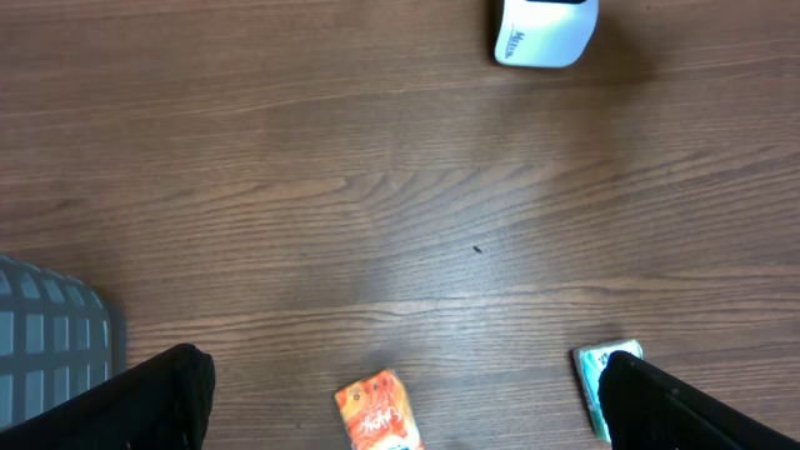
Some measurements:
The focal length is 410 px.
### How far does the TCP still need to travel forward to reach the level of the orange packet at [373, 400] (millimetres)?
Around 158 millimetres

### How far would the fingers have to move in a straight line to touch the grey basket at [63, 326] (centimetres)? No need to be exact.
Around 28 centimetres

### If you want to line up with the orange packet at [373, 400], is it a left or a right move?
Left

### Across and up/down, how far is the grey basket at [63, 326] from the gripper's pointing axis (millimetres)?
220 millimetres left and 101 millimetres down

